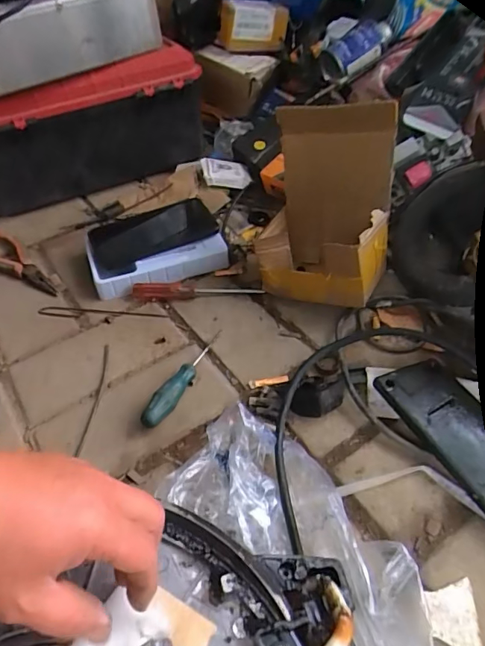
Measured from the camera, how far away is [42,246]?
65.5 cm

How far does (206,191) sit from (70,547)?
57.8cm

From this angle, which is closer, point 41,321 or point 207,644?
point 207,644

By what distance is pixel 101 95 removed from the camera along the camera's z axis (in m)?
0.638

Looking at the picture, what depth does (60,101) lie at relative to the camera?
61.8 centimetres

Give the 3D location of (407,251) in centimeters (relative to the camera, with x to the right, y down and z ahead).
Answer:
(21.7, -9.5, 59.6)

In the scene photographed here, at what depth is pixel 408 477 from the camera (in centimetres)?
40.7

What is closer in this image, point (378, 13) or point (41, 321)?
point (41, 321)

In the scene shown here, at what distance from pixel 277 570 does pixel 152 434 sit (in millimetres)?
179

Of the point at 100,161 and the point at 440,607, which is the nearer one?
the point at 440,607

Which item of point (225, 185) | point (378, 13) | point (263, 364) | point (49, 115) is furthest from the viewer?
point (378, 13)

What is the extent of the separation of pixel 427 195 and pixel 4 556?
57.1cm

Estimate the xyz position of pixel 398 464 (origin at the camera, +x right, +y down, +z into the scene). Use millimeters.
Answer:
(143, 130, 416)

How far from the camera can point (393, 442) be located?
431mm

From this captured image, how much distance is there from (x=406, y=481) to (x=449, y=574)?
0.076 m

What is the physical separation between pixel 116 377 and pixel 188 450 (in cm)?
12.2

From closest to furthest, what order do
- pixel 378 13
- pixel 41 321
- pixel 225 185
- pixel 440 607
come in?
pixel 440 607
pixel 41 321
pixel 225 185
pixel 378 13

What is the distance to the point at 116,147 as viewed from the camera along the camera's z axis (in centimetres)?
68.2

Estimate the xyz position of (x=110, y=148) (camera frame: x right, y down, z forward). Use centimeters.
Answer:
(-19.6, -26.1, 67.6)

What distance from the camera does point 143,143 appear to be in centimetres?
70.6

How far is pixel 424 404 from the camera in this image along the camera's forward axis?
0.426 meters

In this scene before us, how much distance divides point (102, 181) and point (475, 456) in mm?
626

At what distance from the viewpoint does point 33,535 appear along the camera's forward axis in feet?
0.692
